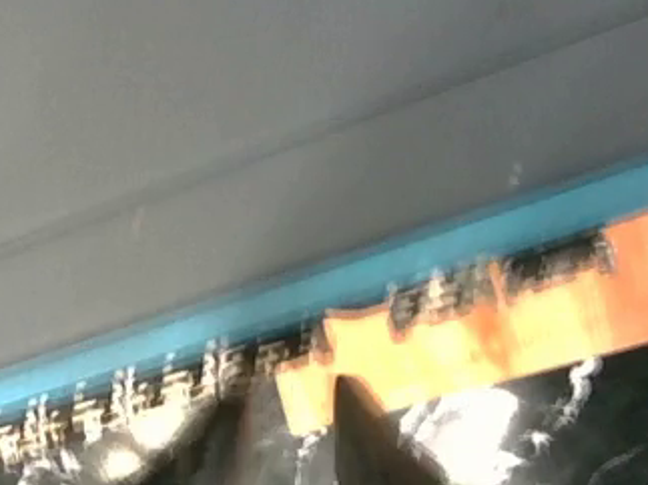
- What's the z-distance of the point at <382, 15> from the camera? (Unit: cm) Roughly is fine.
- 10cm
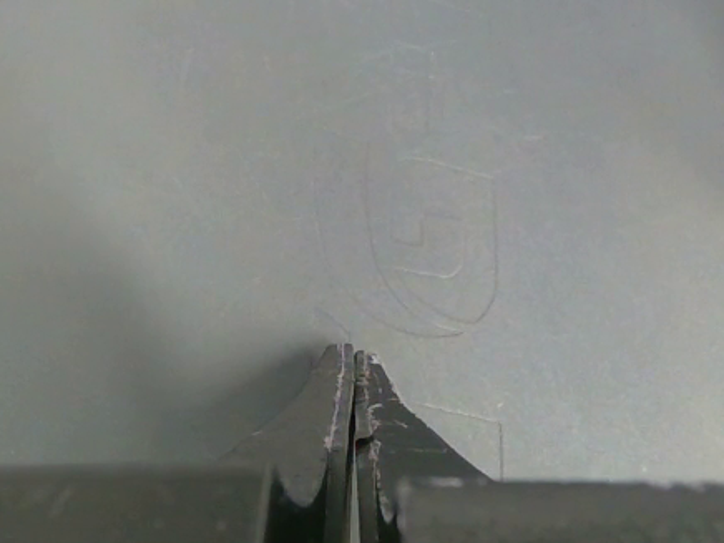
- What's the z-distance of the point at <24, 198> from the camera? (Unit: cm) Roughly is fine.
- 15cm
